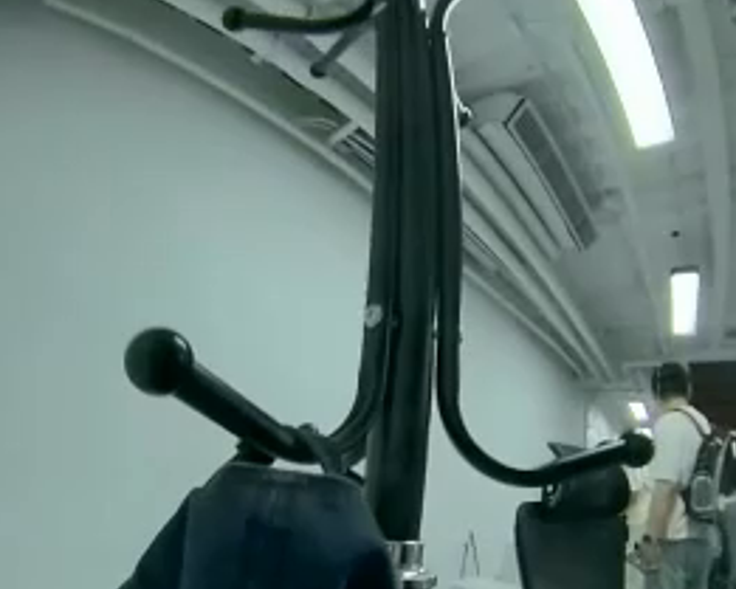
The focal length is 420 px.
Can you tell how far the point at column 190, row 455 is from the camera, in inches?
49.7 in.
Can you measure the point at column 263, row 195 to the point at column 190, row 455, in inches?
43.6 in.
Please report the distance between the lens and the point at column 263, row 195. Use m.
1.829 m.
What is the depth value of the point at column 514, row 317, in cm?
365.0 cm.
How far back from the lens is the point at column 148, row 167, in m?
1.447 m.
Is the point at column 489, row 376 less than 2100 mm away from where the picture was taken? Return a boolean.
False
